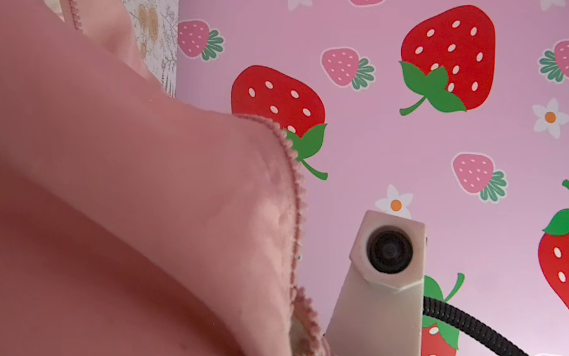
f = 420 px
Report the depth value at point (394, 296).
Answer: Point (394, 296) sits about 0.206 m away.
Point (297, 50) — depth?
Answer: Close to 0.729 m.
Could you estimate how far point (461, 61) is from the camera?
Answer: About 0.718 m from the camera.
What's the range from the camera to point (358, 351)?
Answer: Roughly 0.203 m from the viewpoint.
Quick one: depth of point (506, 100)?
Answer: It's 0.710 m away.
Does point (390, 107) sit beyond the 0.3 m mark from the camera? Yes or no?
Answer: yes
